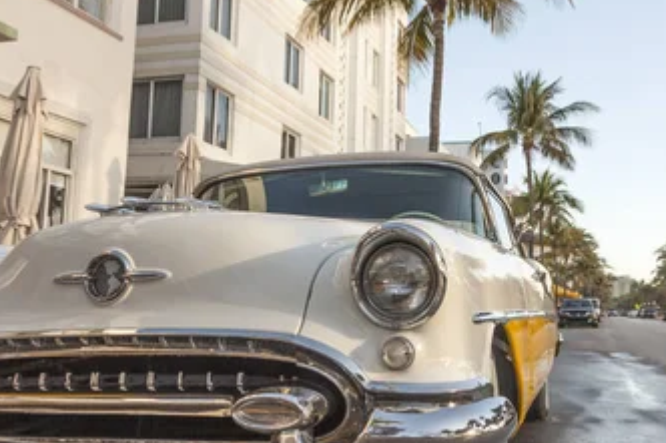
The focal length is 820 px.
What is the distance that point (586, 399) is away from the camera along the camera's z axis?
701 centimetres

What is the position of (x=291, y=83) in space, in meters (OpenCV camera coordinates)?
(-1.10, -3.75, 22.24)

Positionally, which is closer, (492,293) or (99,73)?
(492,293)

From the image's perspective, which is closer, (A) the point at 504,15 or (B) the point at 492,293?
(B) the point at 492,293

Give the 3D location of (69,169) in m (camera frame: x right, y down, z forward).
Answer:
(-4.12, -0.82, 13.06)

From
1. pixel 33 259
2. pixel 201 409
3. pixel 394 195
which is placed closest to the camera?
pixel 201 409

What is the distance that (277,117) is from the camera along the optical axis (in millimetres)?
20927

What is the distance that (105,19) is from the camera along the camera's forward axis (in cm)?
1408

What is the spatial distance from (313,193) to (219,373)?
1571mm

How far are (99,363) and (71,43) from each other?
11574 mm

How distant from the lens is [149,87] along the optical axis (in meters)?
17.5

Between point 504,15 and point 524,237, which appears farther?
point 504,15

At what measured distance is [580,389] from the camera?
7770 mm

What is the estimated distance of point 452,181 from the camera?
363 cm

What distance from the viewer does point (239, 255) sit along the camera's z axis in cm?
239

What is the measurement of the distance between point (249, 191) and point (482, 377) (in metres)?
1.92

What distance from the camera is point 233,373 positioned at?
2226mm

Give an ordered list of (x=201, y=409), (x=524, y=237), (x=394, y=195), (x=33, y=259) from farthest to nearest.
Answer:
(x=524, y=237) > (x=394, y=195) > (x=33, y=259) > (x=201, y=409)

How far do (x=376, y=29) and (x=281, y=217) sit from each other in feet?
92.1

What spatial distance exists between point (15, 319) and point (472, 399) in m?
1.31

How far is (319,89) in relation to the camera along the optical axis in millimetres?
24303

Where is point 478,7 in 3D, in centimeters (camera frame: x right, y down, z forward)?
(261, -385, 1457)

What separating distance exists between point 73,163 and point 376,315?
11.8 m
